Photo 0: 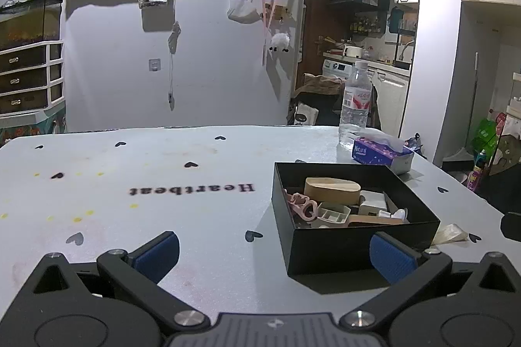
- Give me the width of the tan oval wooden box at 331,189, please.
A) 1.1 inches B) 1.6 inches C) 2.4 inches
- B
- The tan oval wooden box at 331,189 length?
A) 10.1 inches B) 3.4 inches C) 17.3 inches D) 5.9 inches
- B
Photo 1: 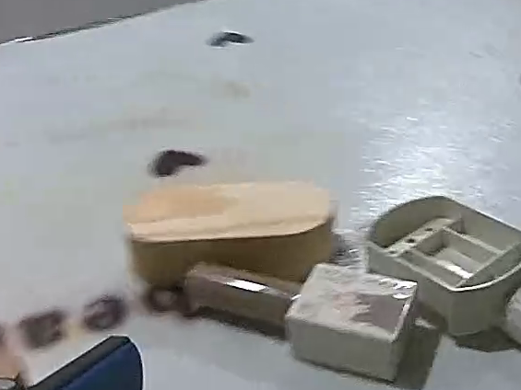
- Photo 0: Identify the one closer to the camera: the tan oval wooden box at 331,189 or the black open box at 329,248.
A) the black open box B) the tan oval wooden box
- A
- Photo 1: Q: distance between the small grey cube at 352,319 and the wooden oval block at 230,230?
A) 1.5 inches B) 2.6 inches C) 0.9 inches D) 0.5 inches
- B
